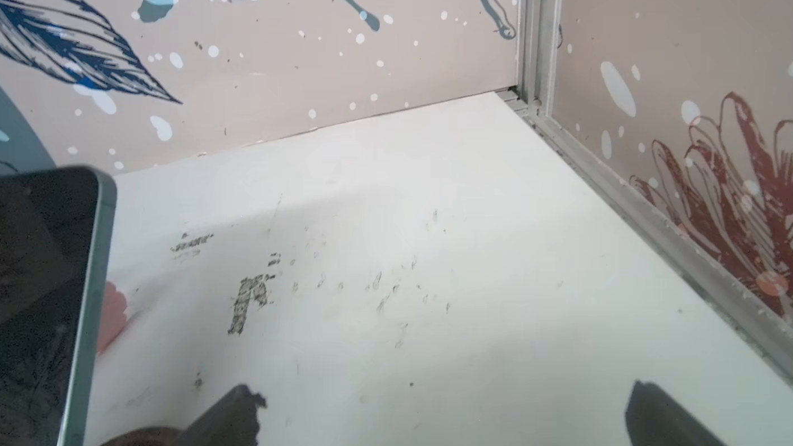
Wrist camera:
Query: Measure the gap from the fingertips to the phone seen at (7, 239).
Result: I estimate 16.4 cm.
